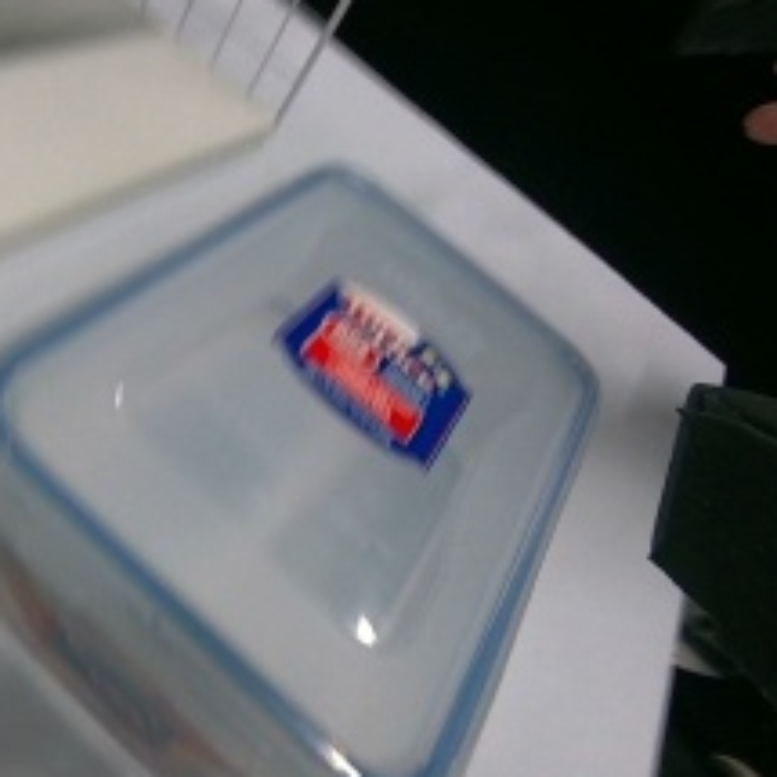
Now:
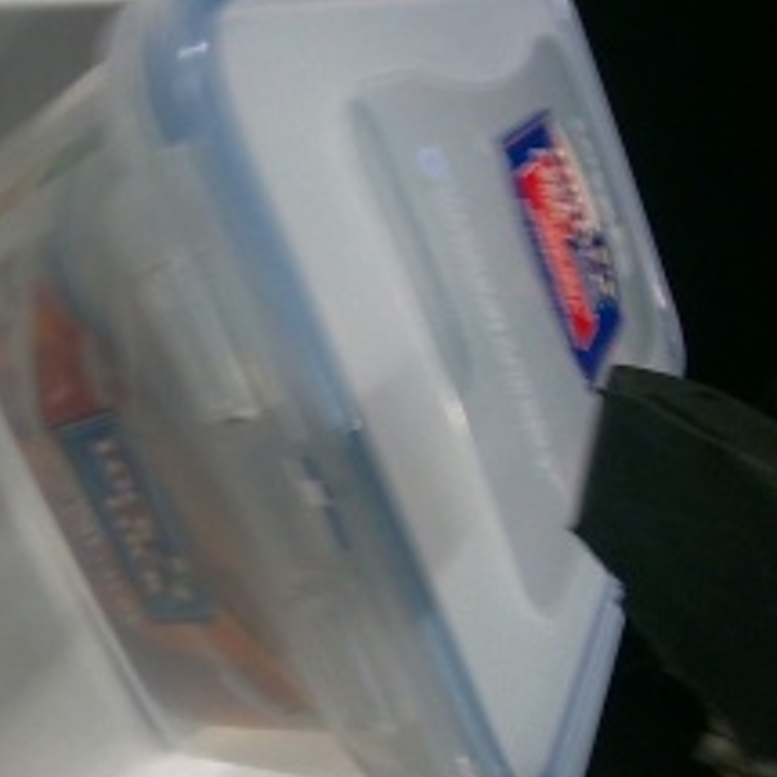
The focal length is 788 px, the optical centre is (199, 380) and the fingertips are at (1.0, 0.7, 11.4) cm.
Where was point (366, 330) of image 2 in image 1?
[161, 524]
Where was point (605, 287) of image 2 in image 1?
[430, 381]
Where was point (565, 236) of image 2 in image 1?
[370, 367]
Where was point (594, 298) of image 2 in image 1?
[415, 397]
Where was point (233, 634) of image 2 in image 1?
[189, 740]
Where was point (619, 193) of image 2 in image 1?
[456, 291]
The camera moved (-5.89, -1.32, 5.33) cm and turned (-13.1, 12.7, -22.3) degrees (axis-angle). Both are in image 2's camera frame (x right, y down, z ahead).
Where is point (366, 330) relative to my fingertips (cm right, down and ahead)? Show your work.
Same point in image 1: (161, 524)
Lens distortion: small
With the camera's turn undone = (161, 524) rotated by (13.1, -12.7, 22.3) degrees = (-32, 288)
Shift in x = -32 - 366 = -398 px
Pixels from centre = -32 - 199 = -231 px
Depth = (focal length * move right - pixels from centre * move ahead) / shift = (788 * (-5.89) - (-231) * 5.33) / (-398) = (-4641.32 - (-1231.23)) / (-398) = -3410.09 / (-398) = 8.6 cm
Right of the camera = (x - centre x) * depth / focal length = (366 - 199) * 8.6 / 788 = 1.8 cm
Down from the camera = (y - centre y) * depth / focal length = (330 - 380) * 8.6 / 788 = -0.5 cm
Offset = (right, down, depth) - fingertips = (1.8, -0.5, 8.6) - (1.0, 0.7, 11.4) = (0.8, -1.2, -2.8) cm
Is that point where the fingertips would close? no
